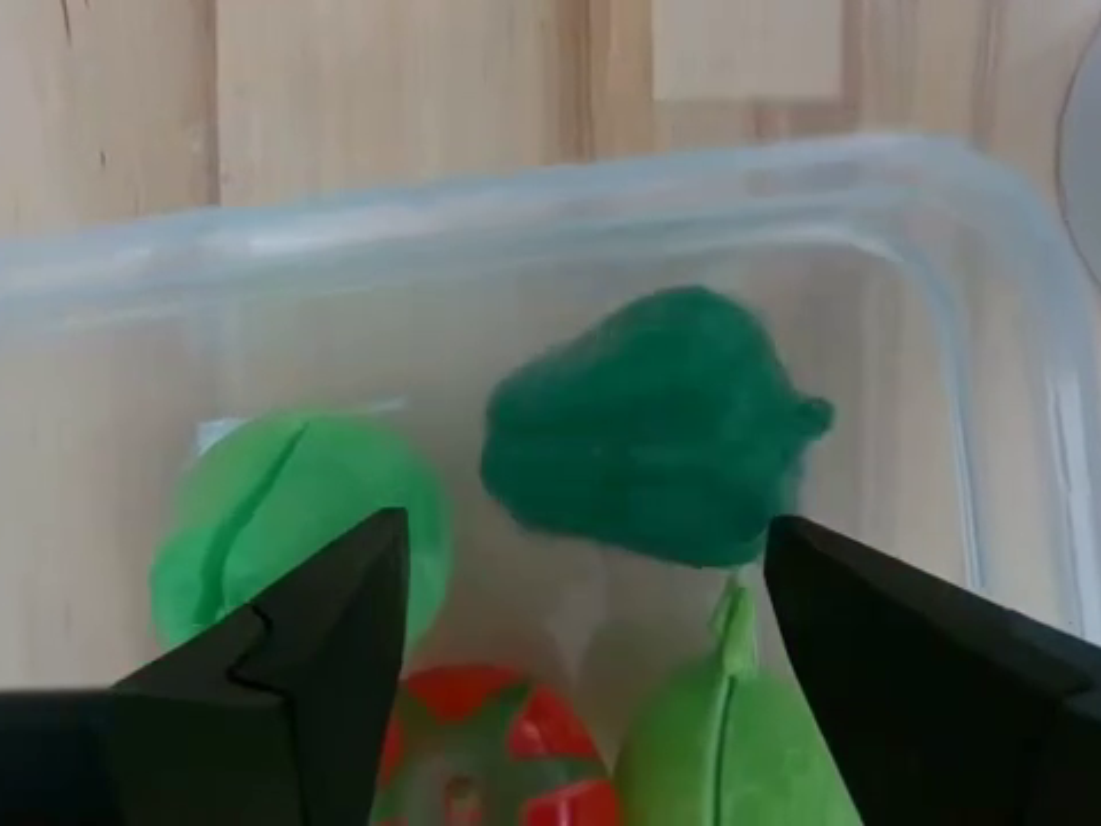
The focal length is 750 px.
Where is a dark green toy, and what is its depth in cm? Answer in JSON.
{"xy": [652, 427], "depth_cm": 12.0}
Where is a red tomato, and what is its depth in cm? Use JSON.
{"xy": [489, 758], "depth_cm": 11.1}
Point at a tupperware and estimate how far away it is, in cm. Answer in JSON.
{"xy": [17, 370], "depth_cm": 15.5}
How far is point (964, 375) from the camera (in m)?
0.164
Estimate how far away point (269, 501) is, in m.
0.117
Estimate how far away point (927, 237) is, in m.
0.163
